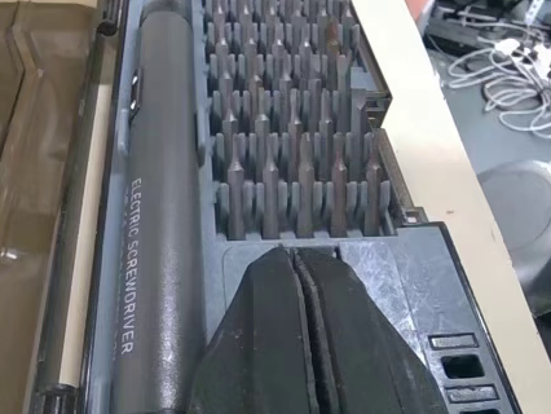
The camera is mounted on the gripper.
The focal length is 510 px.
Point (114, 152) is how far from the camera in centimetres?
The camera is 13.0 cm from point (114, 152).
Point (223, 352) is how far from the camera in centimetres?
The camera is 6.8 cm from point (223, 352).
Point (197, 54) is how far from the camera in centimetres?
The camera is 15.5 cm from point (197, 54).
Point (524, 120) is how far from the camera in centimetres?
The camera is 118.1 cm from point (524, 120).
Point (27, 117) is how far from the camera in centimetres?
The camera is 14.8 cm from point (27, 117).
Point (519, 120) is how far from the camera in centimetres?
The camera is 117.9 cm from point (519, 120).
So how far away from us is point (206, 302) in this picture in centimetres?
The camera is 10.4 cm from point (206, 302).
